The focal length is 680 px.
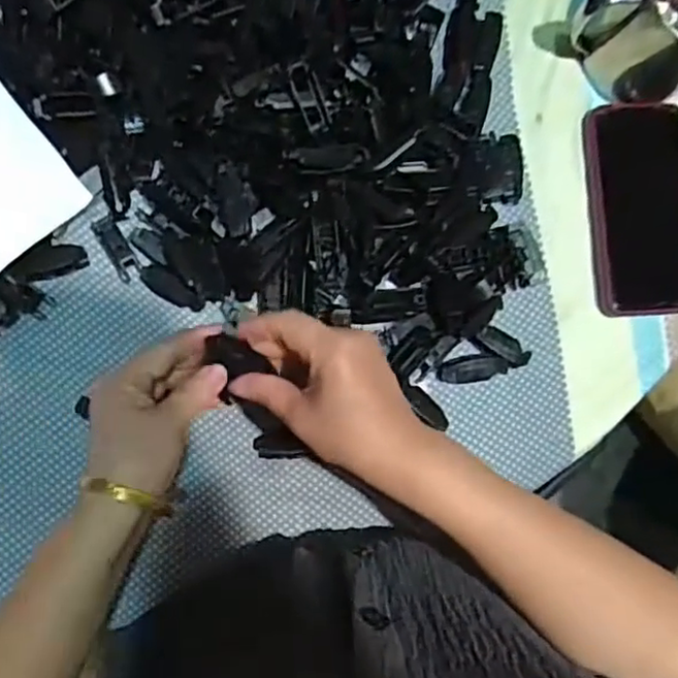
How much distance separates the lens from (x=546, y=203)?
0.561 meters

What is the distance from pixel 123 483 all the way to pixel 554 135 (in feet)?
1.373

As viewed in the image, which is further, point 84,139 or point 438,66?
point 438,66

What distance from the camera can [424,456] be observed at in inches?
14.87

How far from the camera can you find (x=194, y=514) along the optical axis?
472mm

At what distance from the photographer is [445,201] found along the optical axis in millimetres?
500

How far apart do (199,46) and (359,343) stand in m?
0.257

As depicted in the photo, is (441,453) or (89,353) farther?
(89,353)

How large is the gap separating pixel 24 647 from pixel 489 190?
43.7cm

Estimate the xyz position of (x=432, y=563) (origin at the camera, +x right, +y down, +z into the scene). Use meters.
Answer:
(0.058, 0.140, 0.413)

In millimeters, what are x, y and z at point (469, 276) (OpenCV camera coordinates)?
(93, -43, 509)

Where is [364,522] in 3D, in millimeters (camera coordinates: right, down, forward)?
(19, 135, 488)

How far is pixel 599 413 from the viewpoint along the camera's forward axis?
0.541 m

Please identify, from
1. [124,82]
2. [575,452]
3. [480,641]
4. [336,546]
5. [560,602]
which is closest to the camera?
[480,641]

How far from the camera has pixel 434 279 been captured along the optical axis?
510 mm

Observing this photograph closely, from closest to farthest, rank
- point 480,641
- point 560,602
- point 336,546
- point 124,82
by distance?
point 480,641, point 560,602, point 336,546, point 124,82

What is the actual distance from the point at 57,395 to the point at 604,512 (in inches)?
49.57

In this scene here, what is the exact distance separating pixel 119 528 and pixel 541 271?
0.358m

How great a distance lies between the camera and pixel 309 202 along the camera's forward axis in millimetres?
479

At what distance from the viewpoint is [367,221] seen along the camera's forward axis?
484 mm

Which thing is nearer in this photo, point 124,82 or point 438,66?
point 124,82

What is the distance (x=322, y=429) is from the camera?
1.212 ft
